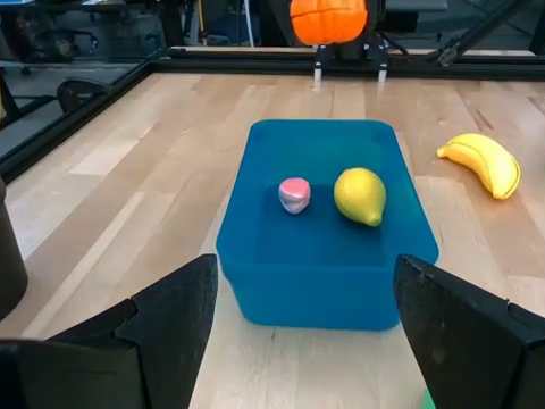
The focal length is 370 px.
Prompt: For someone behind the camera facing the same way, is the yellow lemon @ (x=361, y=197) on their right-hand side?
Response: yes

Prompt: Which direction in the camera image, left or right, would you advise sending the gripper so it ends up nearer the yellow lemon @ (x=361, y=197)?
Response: right

